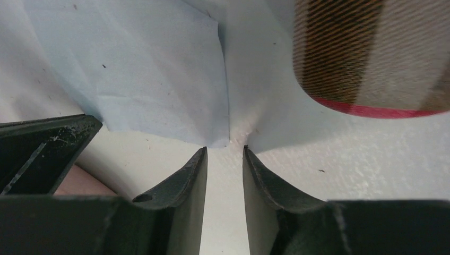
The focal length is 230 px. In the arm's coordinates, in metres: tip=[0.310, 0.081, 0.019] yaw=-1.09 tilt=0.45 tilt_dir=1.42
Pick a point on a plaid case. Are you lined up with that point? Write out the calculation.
Plaid case: at (372, 52)
Spot straight below the gripper: (228, 146)
Error right in the picture ≈ 0.055 m
Error up in the picture ≈ 0.082 m
Picture right, in the arm's axes = (cos(yaw), sin(yaw)) = (cos(-1.09), sin(-1.09)) = (0.462, -0.887)
Picture up, in the arm's axes = (-sin(yaw), cos(yaw)) = (0.887, 0.462)
Move = error right · picture right + error up · picture up = 0.055 · (0.462, -0.887) + 0.082 · (0.887, 0.462) = (0.098, -0.011) m
New position = tip + move = (0.310, 0.081) + (0.098, -0.011) = (0.408, 0.070) m
Distance to move = √(0.098² + (-0.011)²) = 0.099 m
Lined up (within 0.02 m)? 0.099 ≥ 0.02, so no
